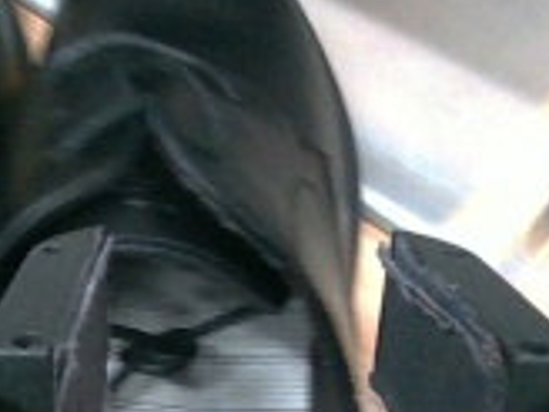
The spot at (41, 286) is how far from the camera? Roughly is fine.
Approximately 84 millimeters

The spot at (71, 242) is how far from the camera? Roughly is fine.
Approximately 96 millimeters

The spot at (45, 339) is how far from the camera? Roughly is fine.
Approximately 72 millimeters

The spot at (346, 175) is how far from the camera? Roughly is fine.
Approximately 243 millimeters

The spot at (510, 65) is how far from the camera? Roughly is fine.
Approximately 294 millimeters

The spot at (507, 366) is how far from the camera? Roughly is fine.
Approximately 77 millimeters

